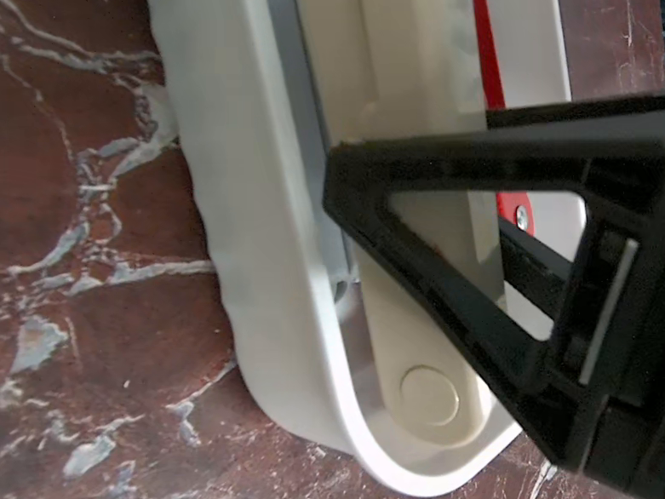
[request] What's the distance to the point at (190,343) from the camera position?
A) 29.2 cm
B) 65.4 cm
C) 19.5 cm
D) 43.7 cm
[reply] C
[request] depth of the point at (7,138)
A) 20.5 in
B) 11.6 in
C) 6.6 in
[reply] C
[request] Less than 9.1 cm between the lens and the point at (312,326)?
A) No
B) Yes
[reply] A
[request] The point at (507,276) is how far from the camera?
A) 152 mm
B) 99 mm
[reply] A
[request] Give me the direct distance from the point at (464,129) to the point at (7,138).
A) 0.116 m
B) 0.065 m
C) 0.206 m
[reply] A
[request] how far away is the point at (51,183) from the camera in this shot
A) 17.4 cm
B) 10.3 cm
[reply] A
